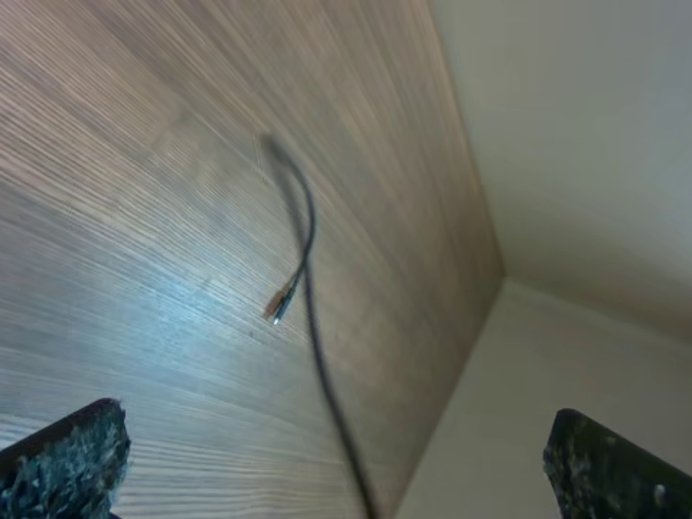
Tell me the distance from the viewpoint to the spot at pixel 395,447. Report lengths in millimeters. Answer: about 873 mm
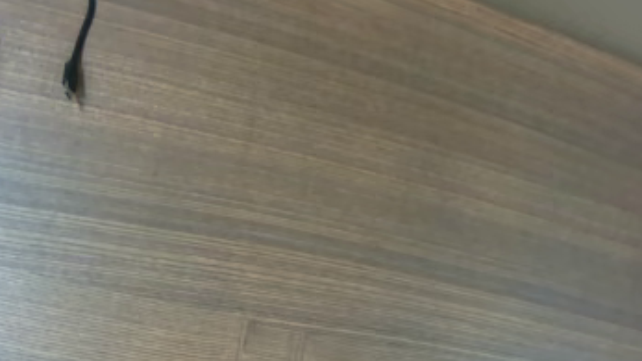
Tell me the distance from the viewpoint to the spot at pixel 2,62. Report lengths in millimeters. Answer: about 358 mm
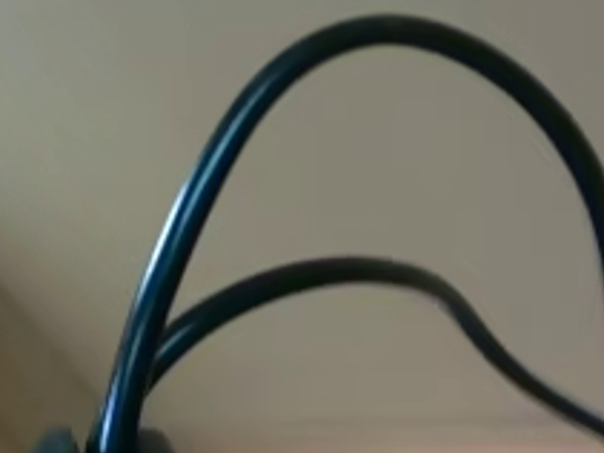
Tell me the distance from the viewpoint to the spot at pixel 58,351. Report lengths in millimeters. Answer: about 1048 mm
